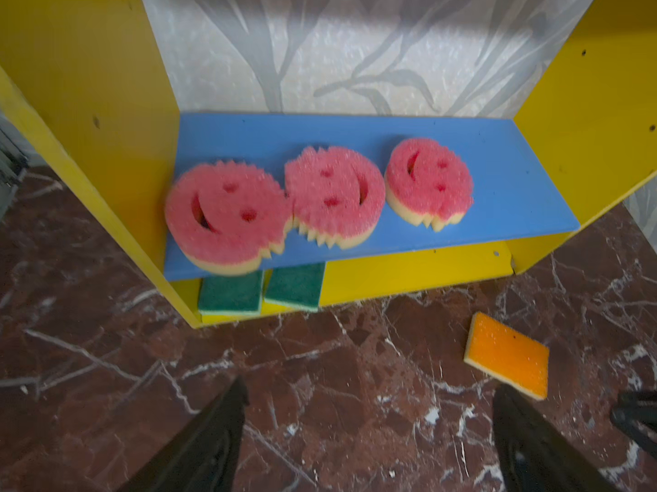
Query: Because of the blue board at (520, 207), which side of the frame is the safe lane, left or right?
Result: Left
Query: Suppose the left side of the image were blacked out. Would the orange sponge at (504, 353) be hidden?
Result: No
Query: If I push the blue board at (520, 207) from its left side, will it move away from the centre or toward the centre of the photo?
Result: Away from the centre
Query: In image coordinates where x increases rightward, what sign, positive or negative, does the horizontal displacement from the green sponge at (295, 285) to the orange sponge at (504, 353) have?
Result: Positive
